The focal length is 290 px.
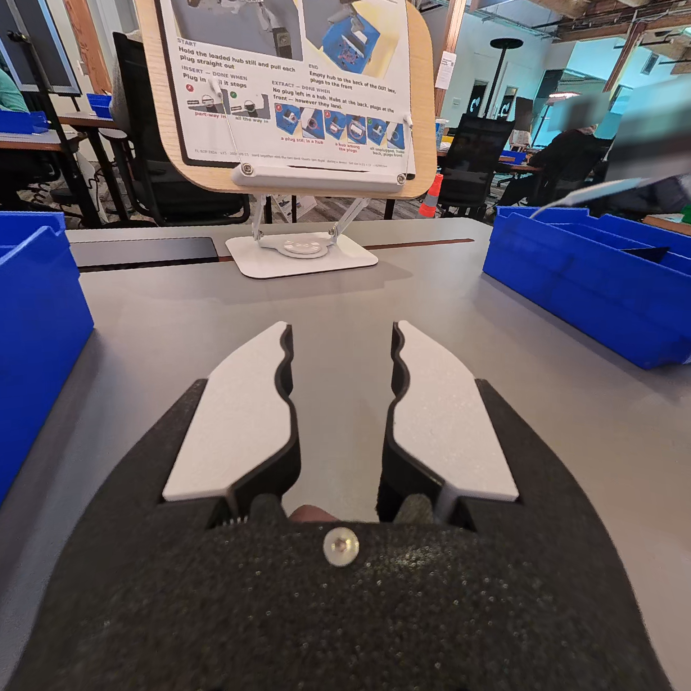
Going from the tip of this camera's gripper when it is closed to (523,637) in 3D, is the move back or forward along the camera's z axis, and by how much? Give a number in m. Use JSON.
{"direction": "back", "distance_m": 0.103}

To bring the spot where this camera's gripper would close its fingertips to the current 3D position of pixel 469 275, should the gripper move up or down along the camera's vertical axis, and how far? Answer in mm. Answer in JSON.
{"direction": "up", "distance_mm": 108}

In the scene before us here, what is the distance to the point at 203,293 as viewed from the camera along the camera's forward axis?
355mm

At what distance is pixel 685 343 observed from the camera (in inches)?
10.99

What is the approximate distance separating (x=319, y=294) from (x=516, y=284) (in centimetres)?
30.6

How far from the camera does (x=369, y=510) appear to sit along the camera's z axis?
176 mm

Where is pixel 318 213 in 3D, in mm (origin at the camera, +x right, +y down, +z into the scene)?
(-323, -1564, 3447)

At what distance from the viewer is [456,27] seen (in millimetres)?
4451

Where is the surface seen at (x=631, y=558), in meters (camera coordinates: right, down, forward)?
(0.167, 0.124, 0.169)

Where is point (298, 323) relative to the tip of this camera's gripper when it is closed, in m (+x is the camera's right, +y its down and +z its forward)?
(-0.051, -0.015, 0.182)

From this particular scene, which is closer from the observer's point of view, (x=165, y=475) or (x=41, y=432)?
(x=165, y=475)

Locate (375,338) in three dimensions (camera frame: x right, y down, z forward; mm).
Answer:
(33, -8, 317)

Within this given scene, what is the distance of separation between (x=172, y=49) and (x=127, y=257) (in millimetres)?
253

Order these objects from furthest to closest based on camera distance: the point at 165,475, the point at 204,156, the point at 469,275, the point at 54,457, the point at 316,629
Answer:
the point at 469,275 → the point at 204,156 → the point at 54,457 → the point at 165,475 → the point at 316,629

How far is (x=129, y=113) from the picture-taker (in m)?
1.128

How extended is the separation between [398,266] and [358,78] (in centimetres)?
24.6

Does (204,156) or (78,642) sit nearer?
(78,642)

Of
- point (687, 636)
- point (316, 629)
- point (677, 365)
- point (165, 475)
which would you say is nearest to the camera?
point (316, 629)

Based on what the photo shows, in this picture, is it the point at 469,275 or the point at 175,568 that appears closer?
the point at 175,568

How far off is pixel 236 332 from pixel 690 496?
0.388m

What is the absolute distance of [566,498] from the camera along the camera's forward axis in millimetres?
60

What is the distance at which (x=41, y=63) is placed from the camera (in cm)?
114.2

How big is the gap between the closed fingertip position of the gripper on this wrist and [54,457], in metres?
0.202

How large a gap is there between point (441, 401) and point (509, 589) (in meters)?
0.045

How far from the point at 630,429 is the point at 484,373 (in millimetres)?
121

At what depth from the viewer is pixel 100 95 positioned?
168.4 cm

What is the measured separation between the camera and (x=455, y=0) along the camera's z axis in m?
4.241
